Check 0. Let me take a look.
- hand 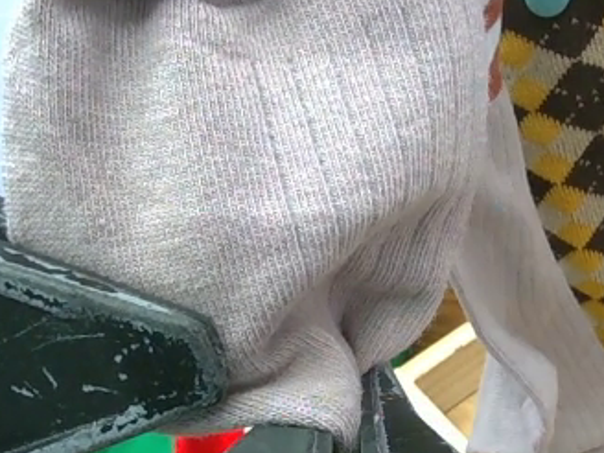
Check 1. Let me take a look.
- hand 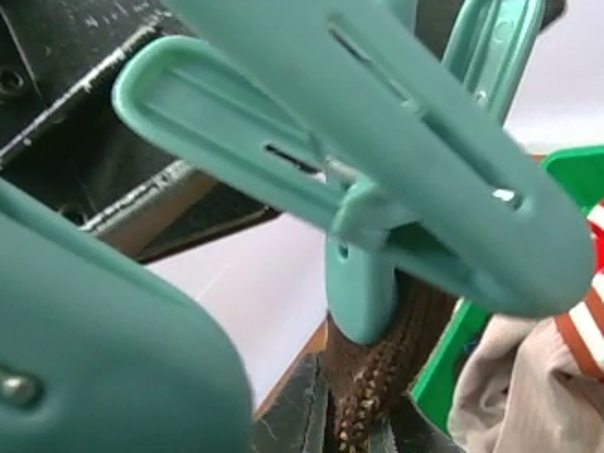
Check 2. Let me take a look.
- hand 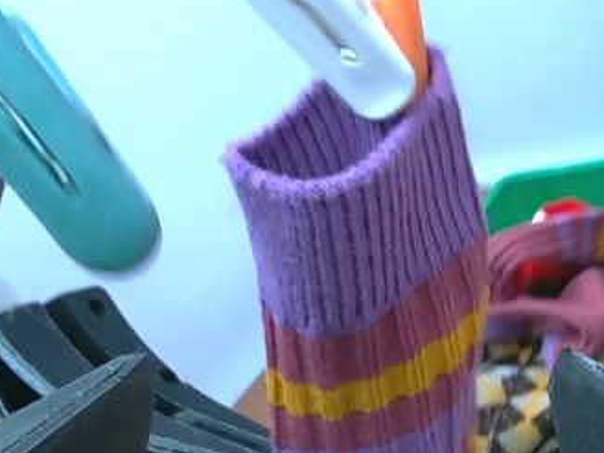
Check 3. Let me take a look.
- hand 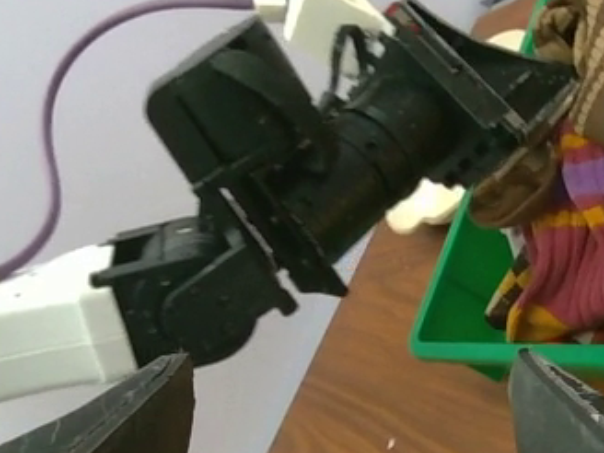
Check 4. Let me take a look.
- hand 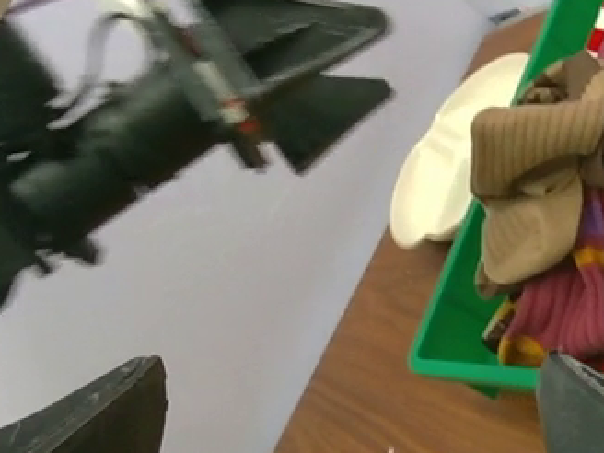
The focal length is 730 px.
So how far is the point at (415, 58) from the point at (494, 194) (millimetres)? Approximately 479 mm.
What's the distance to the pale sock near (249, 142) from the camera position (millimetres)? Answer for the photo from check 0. Approximately 103 mm.
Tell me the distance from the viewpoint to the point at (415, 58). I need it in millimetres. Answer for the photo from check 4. Approximately 887 mm.
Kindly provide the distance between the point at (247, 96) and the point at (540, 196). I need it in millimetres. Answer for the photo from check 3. Approximately 174 mm.
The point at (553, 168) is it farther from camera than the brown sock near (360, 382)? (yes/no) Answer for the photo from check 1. Yes.
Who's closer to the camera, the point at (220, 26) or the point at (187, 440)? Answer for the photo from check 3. The point at (187, 440).
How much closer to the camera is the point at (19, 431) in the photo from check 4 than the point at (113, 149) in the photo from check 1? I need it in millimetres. 38 mm.
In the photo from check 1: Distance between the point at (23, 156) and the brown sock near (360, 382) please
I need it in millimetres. Approximately 80 mm.
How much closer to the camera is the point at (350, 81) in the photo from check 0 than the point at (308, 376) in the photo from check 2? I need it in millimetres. 73 mm.
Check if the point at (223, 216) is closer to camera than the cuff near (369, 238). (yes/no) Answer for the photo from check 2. No.
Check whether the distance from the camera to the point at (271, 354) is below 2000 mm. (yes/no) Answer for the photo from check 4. Yes.
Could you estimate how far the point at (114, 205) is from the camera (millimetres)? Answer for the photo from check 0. Approximately 105 mm.
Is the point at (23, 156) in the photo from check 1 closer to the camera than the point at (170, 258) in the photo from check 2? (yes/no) Yes.
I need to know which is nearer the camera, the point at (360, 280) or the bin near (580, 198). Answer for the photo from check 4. The bin near (580, 198).
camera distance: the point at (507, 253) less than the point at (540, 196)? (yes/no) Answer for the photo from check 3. No.
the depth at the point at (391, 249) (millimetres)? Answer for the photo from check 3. Approximately 751 mm.
